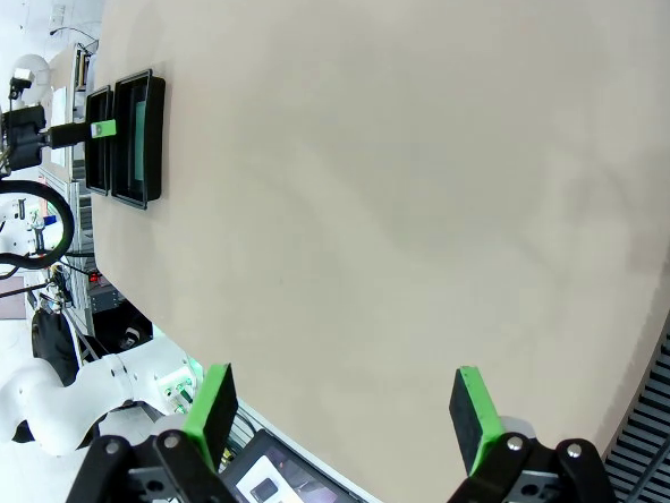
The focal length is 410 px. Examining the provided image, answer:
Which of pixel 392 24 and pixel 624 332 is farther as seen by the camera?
pixel 392 24

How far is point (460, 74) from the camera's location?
237mm

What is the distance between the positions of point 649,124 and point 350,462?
14.79 inches

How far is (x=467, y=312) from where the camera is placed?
0.262 m

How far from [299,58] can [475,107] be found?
0.545ft

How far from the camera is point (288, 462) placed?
2.092 ft

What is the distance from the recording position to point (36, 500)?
5.045 feet

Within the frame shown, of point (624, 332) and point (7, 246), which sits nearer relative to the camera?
point (624, 332)

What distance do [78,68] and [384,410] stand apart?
1686 mm

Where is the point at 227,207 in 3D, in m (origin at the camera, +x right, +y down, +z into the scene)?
(-0.115, -0.047, 0.423)

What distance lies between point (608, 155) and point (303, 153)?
237 millimetres

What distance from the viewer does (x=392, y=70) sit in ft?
0.881

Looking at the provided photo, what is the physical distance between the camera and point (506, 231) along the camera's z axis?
0.237 m

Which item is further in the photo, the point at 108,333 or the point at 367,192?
the point at 108,333

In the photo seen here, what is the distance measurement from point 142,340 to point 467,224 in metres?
2.593

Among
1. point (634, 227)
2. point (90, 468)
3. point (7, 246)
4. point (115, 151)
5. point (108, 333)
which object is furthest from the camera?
point (108, 333)

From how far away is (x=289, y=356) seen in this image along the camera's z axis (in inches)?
15.52

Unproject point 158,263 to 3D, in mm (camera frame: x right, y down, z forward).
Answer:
(-263, 17, 565)

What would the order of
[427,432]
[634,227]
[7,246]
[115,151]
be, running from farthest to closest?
[7,246] > [115,151] > [427,432] > [634,227]

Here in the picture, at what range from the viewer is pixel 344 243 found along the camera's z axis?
0.325m

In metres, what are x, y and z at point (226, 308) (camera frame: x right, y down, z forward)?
(-0.127, 0.066, 0.457)

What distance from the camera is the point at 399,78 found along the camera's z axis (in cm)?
26.6

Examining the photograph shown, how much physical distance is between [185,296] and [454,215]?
1.299 ft
